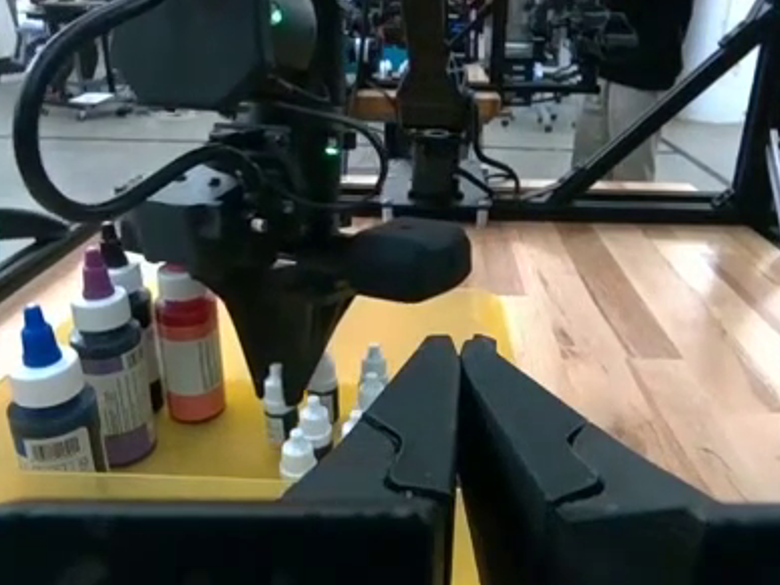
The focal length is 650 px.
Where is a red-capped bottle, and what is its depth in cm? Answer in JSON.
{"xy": [187, 304], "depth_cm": 36.0}
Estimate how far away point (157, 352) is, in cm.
37.8
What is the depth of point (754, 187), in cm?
73.8
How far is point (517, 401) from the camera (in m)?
0.079
